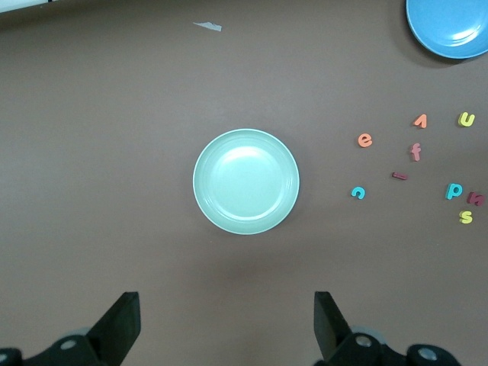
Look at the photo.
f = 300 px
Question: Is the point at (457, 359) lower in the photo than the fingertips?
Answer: Yes.

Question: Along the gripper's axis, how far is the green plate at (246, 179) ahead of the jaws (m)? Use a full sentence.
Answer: The approach-axis offset between the TCP and the green plate at (246, 179) is 0.408 m.

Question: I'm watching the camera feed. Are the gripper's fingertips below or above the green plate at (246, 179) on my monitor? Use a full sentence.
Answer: The gripper's fingertips appear below the green plate at (246, 179) in the image.

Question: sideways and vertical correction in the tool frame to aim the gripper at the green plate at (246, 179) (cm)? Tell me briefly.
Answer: Shift 1.0 cm right and 4.0 cm up.

